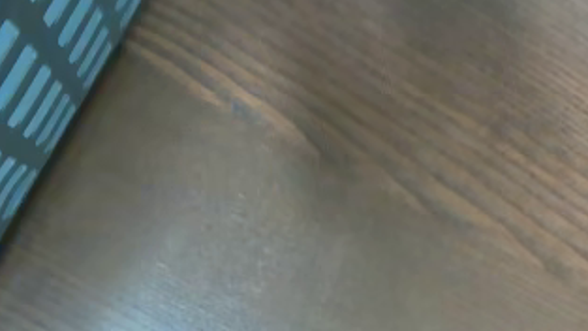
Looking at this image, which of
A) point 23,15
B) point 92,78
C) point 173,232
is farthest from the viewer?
point 173,232

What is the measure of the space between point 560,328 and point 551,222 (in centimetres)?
6.8

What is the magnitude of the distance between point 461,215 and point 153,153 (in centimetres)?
19.1

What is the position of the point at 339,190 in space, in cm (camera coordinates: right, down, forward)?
(2.9, 1.6, 37.6)

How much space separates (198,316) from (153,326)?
2.5cm

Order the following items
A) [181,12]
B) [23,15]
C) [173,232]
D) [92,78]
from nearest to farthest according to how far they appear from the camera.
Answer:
1. [23,15]
2. [92,78]
3. [173,232]
4. [181,12]

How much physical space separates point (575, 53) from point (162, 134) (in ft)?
0.919

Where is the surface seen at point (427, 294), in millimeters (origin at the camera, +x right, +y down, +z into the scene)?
(83, 80, 368)

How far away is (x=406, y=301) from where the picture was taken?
366 mm

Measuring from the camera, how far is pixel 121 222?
1.197ft

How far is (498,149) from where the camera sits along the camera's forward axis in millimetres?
388

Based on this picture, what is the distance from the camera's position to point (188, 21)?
39.0 cm

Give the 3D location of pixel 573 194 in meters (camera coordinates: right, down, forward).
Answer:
(0.187, 0.019, 0.386)

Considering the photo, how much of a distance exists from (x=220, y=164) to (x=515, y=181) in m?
0.188

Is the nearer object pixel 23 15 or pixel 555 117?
pixel 23 15

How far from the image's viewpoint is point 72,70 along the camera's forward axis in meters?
0.291

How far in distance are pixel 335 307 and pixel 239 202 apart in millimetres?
85

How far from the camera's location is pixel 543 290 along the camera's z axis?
0.372 meters

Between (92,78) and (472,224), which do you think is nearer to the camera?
(92,78)

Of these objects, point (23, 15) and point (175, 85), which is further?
point (175, 85)

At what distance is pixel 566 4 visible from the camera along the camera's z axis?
0.411m

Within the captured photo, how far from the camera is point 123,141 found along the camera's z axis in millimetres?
374

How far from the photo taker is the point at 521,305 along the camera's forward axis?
0.370 metres
